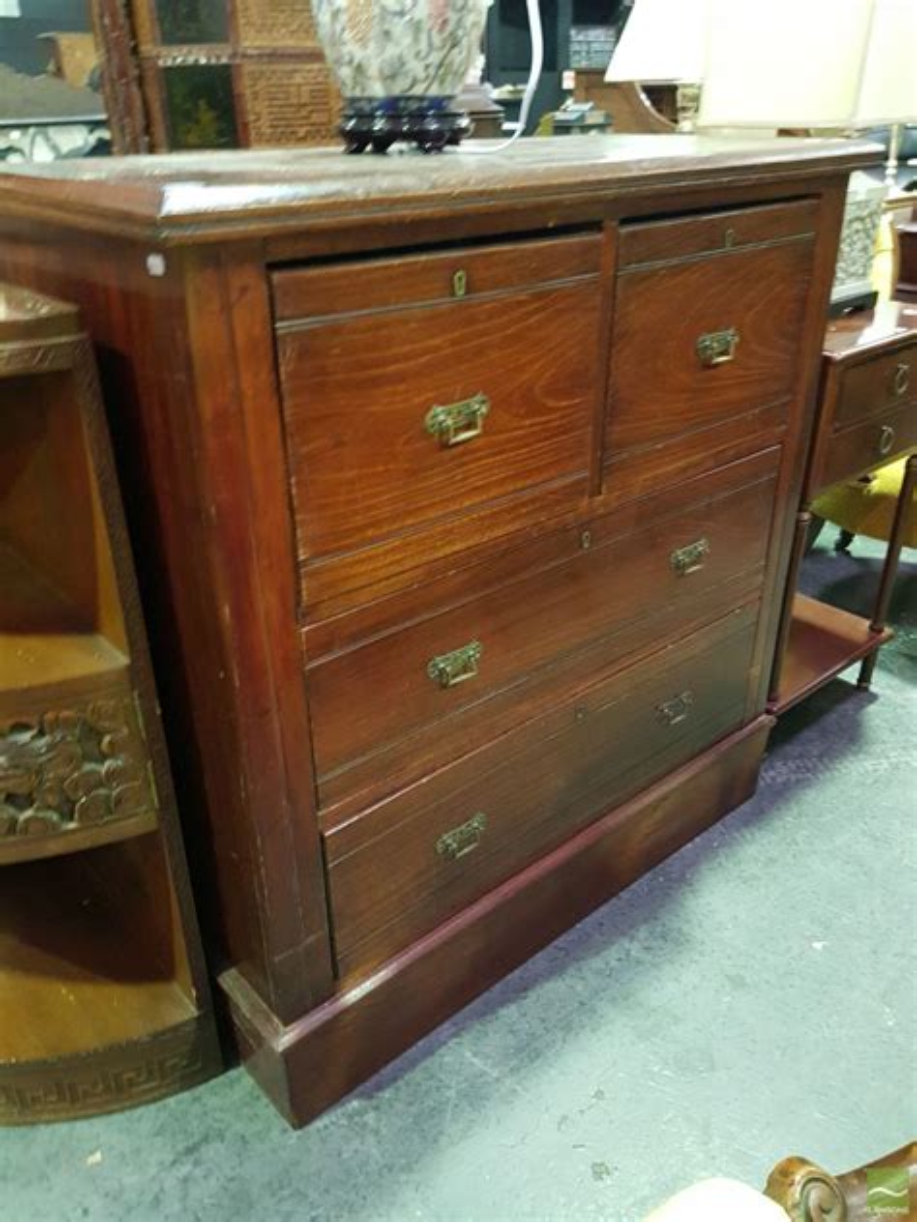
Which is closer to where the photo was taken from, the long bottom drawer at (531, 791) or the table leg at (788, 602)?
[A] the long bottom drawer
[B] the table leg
[A]

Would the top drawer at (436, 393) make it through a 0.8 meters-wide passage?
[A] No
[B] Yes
[B]

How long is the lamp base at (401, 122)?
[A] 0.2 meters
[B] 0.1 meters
[A]

